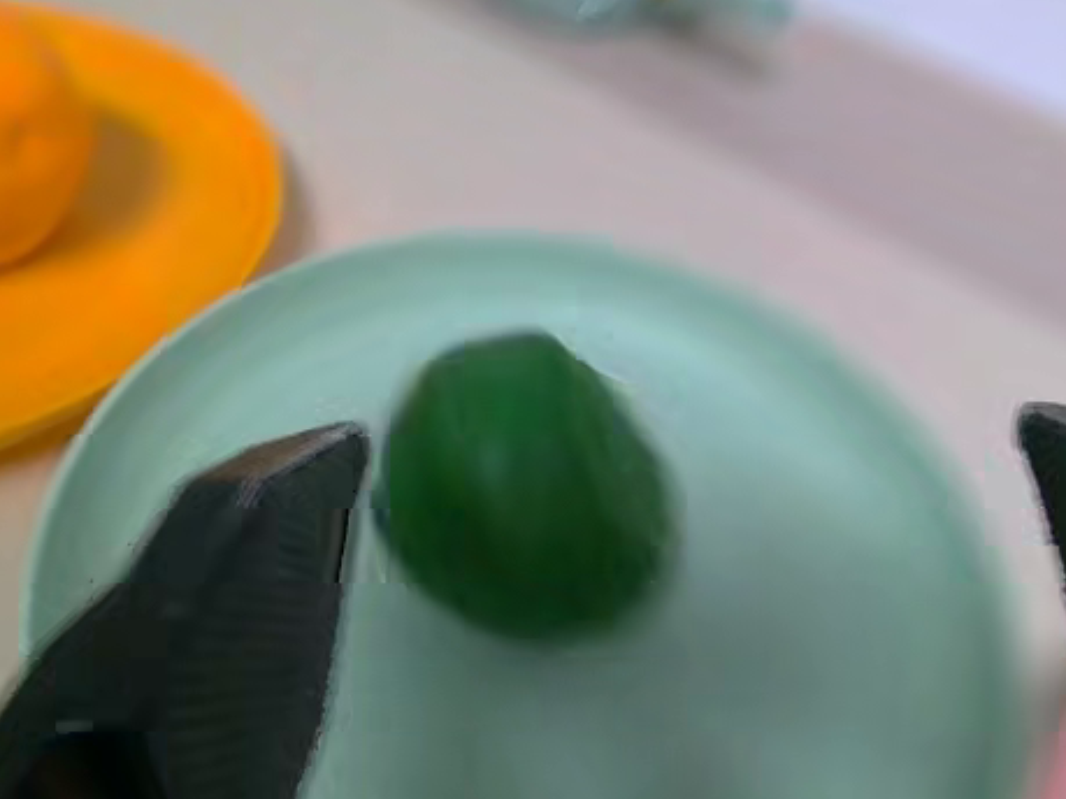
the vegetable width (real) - 0.06 meters
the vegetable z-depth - 0.15 meters
